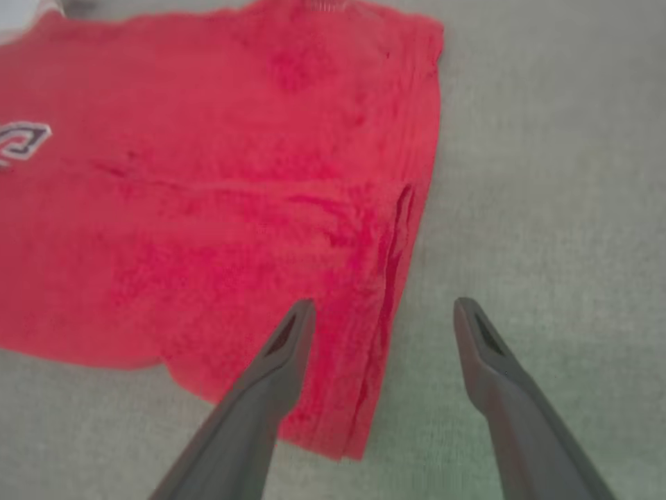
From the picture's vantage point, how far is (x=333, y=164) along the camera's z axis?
6.93 inches

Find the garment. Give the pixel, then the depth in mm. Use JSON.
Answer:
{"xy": [175, 209], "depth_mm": 182}

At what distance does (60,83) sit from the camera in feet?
0.770

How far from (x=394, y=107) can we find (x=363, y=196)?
0.200 ft

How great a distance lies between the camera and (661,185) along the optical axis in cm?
15.6

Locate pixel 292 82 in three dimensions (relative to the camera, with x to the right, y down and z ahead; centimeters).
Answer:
(-2.4, -10.0, 20.7)

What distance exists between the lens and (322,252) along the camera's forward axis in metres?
0.160

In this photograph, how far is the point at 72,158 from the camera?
0.206 metres

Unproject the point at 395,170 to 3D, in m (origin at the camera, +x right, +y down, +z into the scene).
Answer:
(0.033, -0.041, 0.175)

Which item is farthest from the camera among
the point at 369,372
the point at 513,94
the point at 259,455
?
the point at 513,94

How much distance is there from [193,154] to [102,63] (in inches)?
4.48

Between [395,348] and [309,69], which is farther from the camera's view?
[309,69]

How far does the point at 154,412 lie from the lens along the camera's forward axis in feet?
0.539

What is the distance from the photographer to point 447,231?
16.7cm

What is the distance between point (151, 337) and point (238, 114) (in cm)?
12.4

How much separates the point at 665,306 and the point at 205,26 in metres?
0.316

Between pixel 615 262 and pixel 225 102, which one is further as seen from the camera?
pixel 225 102

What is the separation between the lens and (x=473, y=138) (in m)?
0.185
